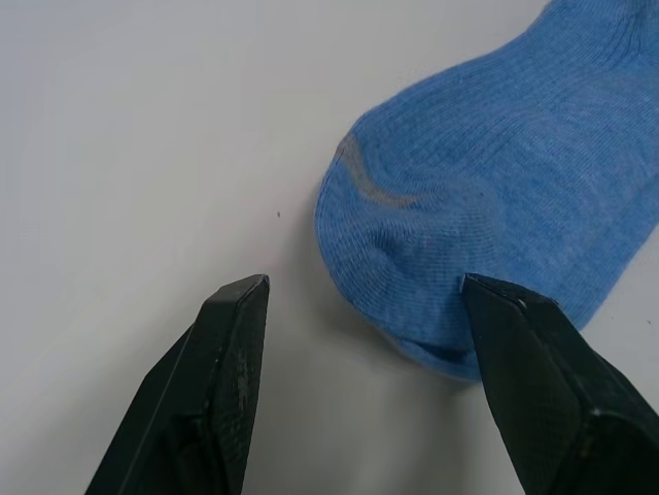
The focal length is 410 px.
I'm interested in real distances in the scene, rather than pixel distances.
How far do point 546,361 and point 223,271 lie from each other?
80 mm

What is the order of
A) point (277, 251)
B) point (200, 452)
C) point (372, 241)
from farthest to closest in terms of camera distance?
point (277, 251) → point (372, 241) → point (200, 452)

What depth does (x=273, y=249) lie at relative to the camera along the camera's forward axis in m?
0.116

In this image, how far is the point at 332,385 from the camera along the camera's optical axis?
0.099 m

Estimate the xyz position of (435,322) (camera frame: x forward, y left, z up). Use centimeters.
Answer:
(9.2, -2.4, -1.7)

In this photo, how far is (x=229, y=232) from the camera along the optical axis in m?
0.118

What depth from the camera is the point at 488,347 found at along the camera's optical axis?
0.266ft

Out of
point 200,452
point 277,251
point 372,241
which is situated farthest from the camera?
point 277,251

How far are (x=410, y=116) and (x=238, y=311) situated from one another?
76mm

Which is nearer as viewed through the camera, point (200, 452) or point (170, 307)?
point (200, 452)

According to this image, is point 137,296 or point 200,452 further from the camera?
point 137,296

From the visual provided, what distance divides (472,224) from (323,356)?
4.9 cm

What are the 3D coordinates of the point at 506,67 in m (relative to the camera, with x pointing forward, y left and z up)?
(0.131, -0.057, 0.057)

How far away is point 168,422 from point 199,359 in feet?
0.034

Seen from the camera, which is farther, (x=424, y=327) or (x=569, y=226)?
(x=569, y=226)

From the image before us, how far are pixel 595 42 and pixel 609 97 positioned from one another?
0.019 meters

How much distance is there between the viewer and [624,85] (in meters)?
0.142

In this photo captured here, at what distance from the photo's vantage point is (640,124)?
0.136 meters

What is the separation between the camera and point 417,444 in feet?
0.311

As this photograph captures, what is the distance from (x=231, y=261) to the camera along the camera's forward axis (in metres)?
0.113

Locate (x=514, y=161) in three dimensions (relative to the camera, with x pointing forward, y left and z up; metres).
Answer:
(0.117, -0.053, 0.024)

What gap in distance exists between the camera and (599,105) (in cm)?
13.7
